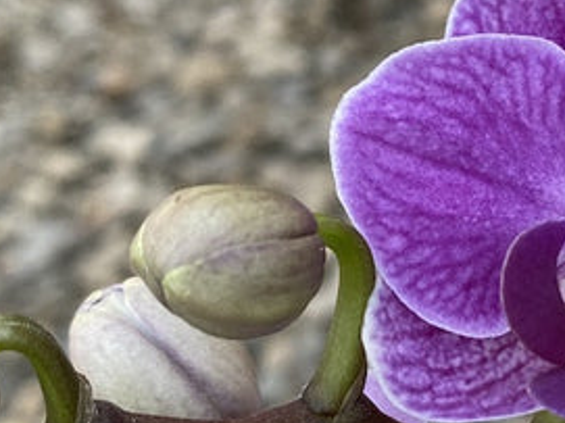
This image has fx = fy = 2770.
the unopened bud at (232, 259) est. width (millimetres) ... 12
